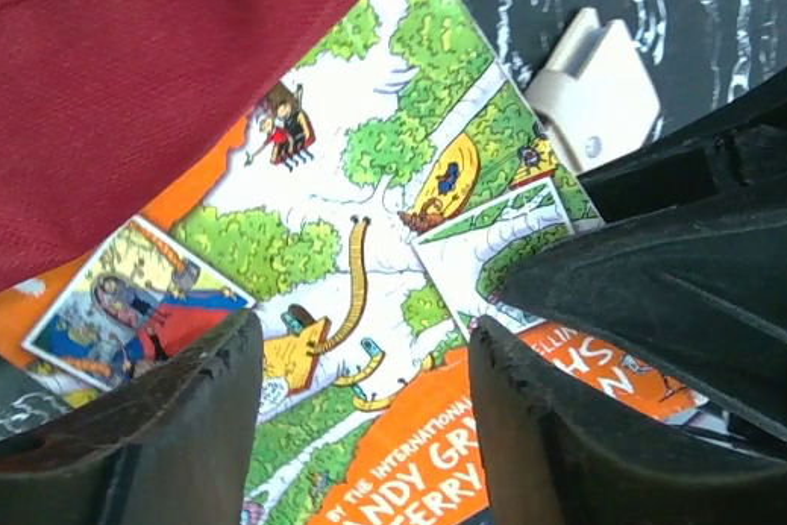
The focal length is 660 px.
1. If the red fabric at (x=34, y=29) were knocked straight sideways toward the farther of the photo's left and right edges, which edge would it head for, right or left?
right
2. If we cropped this photo down to only its left half, would the part of the red fabric at (x=34, y=29) still be in it?
yes
